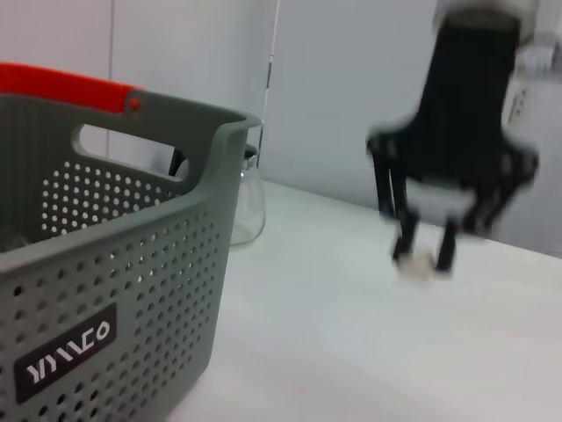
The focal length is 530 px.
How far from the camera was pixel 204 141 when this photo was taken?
15.44 inches

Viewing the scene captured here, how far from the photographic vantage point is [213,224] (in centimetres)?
33.0

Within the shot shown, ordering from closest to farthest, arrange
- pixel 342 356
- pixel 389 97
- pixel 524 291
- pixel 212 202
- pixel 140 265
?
pixel 140 265 → pixel 212 202 → pixel 342 356 → pixel 524 291 → pixel 389 97

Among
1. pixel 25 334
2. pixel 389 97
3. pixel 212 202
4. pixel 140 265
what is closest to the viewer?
pixel 25 334

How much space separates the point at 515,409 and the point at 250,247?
32.8 centimetres

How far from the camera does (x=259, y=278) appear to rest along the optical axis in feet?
1.821

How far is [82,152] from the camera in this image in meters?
0.446

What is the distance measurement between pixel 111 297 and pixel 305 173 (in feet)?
2.239

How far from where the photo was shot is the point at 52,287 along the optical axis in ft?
0.705

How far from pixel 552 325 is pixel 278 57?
56.6cm

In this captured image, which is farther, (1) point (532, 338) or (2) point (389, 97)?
(2) point (389, 97)

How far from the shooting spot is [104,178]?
439mm

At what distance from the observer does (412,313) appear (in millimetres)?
531

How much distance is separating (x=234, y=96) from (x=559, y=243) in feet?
1.854

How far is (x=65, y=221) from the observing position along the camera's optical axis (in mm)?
459

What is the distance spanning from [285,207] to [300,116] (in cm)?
17.8

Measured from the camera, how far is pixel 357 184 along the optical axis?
88.4 cm

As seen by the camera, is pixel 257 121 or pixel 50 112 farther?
pixel 50 112

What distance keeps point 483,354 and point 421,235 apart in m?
0.318

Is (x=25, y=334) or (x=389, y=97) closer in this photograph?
(x=25, y=334)

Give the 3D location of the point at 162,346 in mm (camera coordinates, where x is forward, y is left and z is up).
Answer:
(304, 64, -75)

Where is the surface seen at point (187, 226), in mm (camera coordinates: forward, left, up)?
(298, 49, -7)

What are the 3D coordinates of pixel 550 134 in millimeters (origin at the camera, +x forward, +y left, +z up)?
(803, -408, 119)
